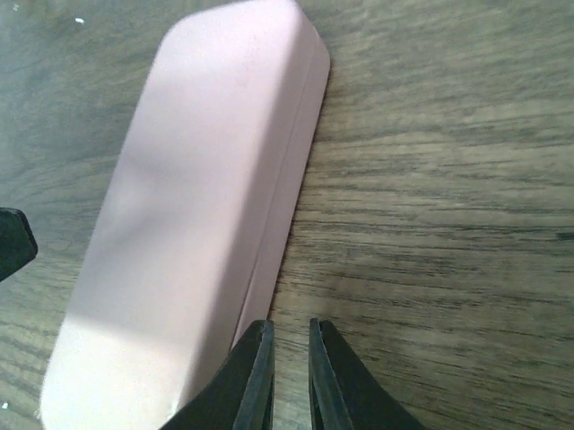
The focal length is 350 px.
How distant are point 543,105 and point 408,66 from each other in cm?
4.2

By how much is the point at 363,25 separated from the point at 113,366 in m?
0.15

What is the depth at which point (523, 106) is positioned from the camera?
95mm

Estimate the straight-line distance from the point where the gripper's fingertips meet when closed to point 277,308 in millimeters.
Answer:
24

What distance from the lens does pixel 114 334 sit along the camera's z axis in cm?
11.1

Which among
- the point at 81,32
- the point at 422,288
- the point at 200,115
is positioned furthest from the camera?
the point at 81,32

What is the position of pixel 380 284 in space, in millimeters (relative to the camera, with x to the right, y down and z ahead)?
(28, 20, 103)

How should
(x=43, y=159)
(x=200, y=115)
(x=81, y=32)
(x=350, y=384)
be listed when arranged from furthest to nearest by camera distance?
(x=81, y=32) > (x=43, y=159) > (x=200, y=115) > (x=350, y=384)

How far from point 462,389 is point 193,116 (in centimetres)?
11.3

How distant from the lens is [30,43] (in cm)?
32.8

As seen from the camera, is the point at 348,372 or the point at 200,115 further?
the point at 200,115

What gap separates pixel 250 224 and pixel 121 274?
5.0 cm

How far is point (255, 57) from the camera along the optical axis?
11.2 centimetres

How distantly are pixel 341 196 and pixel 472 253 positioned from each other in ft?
0.14

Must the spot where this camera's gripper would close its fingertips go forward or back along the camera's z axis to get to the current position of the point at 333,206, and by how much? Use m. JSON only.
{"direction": "forward", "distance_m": 0.023}

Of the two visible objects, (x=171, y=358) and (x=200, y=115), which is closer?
(x=171, y=358)

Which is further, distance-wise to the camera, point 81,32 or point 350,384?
point 81,32

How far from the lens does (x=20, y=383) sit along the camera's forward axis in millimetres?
186

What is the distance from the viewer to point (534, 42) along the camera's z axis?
3.87 inches

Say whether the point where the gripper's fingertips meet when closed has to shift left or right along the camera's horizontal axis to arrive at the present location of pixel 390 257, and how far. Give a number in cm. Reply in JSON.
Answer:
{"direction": "right", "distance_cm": 3.0}

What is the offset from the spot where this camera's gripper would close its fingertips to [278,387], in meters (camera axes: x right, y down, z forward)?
(-0.004, 0.021, 0.016)

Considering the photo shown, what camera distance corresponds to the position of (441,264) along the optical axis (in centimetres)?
9.6

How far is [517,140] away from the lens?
0.09m

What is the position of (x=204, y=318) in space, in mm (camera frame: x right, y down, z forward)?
(-22, 29, 96)

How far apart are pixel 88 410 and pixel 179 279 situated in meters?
0.05

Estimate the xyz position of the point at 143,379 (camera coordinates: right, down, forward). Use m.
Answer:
(-0.041, 0.047, 0.100)

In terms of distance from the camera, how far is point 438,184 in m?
0.10
